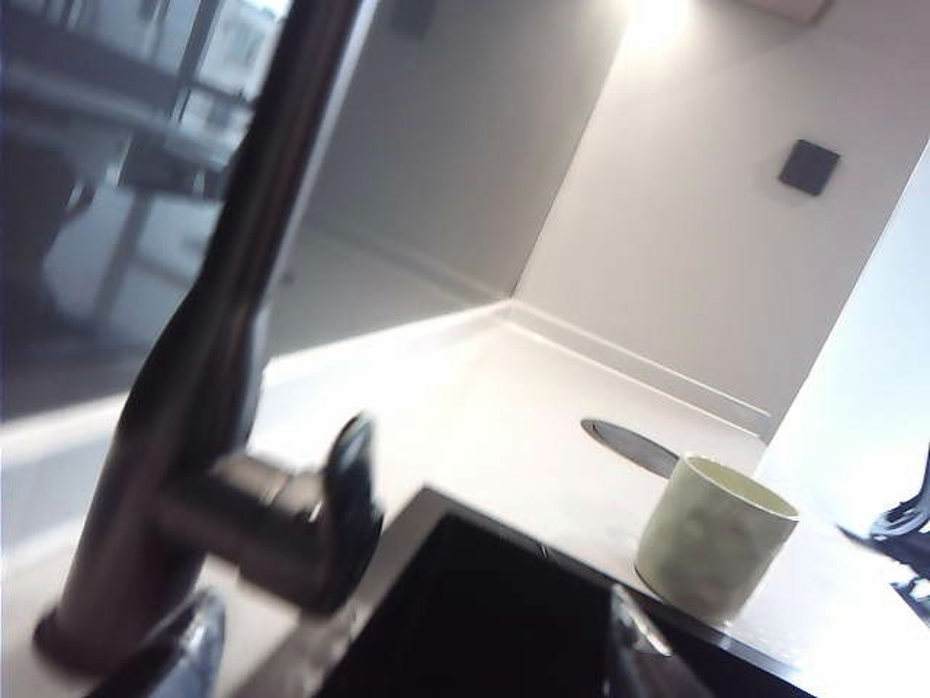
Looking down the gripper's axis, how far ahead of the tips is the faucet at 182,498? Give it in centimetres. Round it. Roughly 9 cm
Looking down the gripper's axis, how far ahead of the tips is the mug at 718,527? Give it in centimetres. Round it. Roughly 28 cm
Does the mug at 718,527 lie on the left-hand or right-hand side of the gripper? Right
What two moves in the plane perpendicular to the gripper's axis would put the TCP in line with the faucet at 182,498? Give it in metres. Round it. Left 0.08 m, down 0.06 m
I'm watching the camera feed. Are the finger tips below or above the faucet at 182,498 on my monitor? Below
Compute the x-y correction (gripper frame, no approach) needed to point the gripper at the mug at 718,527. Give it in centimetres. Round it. Right 17 cm, down 25 cm
